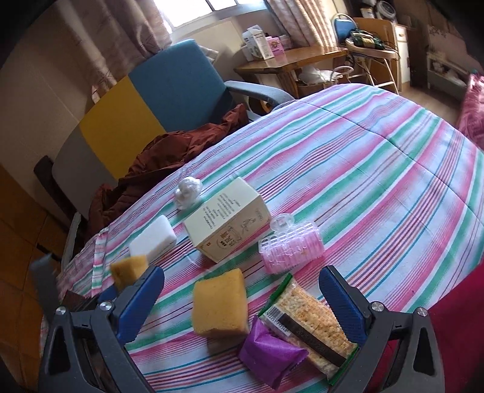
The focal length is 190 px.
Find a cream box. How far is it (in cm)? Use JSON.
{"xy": [227, 219], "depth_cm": 21.1}
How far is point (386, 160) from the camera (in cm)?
21.5
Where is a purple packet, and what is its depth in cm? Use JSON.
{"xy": [268, 352], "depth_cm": 12.6}
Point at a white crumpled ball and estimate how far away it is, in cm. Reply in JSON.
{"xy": [188, 192], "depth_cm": 30.8}
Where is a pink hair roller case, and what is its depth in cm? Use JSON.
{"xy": [289, 245], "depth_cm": 18.1}
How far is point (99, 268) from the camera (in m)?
0.362
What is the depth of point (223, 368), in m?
0.152
